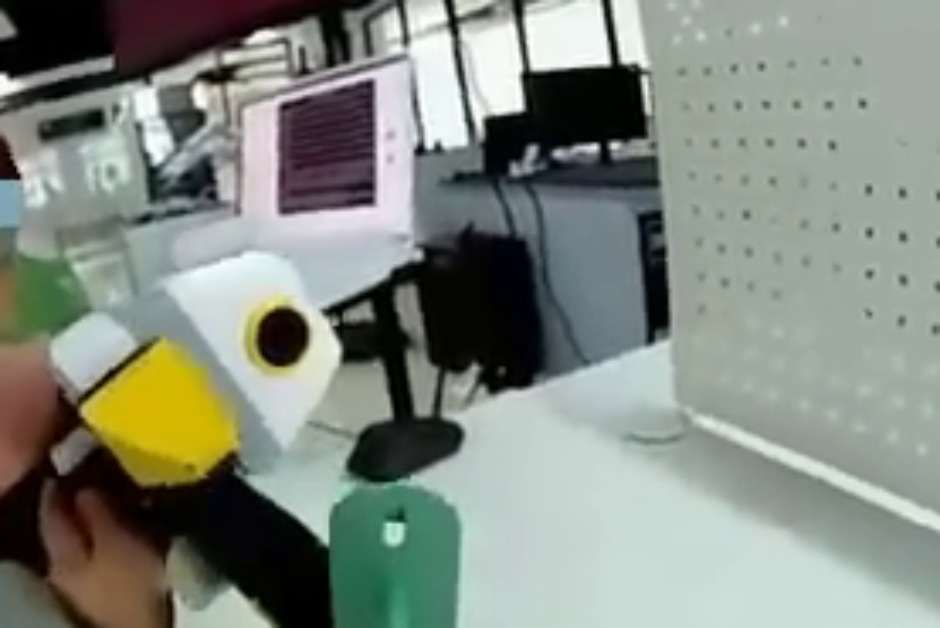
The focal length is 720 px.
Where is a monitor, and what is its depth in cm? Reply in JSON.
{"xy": [327, 144], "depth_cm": 89.4}
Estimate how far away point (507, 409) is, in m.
0.66
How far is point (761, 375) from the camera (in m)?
0.48
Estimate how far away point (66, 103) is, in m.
4.73
